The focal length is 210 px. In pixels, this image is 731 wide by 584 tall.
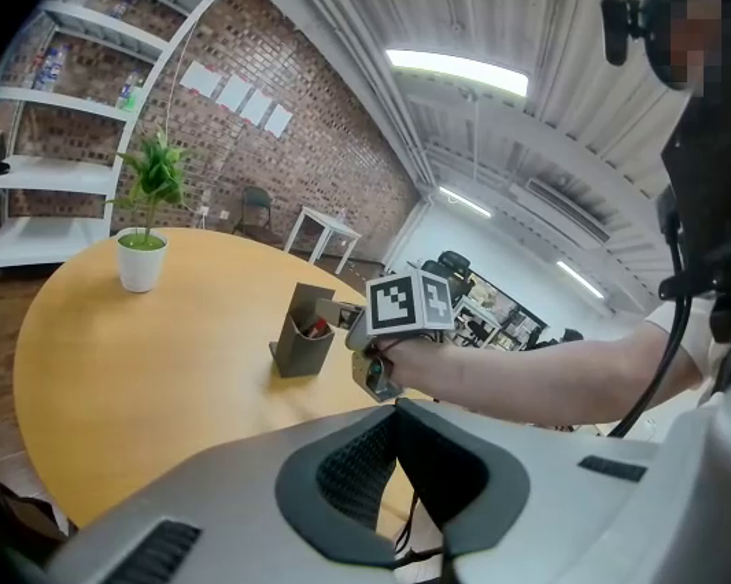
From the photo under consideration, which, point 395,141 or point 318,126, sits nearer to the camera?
point 318,126

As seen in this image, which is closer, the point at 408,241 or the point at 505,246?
the point at 505,246

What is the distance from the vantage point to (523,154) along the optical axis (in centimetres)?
197.1

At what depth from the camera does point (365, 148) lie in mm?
2865

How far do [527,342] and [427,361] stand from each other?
5140 mm

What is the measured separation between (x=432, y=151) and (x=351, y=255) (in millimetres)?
2589

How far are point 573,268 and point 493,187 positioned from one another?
2643mm

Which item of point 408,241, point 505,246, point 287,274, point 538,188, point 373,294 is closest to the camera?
point 373,294

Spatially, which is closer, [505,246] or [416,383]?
[416,383]

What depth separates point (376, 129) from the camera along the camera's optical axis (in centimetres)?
275.0

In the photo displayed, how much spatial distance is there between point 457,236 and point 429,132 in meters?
2.290

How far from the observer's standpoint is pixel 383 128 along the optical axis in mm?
2734

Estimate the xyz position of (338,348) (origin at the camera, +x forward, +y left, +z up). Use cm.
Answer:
(51.1, 7.1, -14.3)

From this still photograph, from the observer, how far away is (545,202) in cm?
203.2

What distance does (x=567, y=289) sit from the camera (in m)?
3.204

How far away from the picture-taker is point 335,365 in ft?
1.486

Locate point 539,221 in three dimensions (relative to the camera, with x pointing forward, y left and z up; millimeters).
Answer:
(2661, -2855, 1240)

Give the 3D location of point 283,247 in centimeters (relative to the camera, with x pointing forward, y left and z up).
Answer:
(288.8, 117.7, 63.8)

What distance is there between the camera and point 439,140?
9.894 feet

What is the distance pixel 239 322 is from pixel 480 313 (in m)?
3.631

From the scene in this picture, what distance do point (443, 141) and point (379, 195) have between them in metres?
1.542

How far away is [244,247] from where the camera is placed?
740mm

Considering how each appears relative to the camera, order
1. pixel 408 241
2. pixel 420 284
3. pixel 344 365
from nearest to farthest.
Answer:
pixel 420 284
pixel 344 365
pixel 408 241
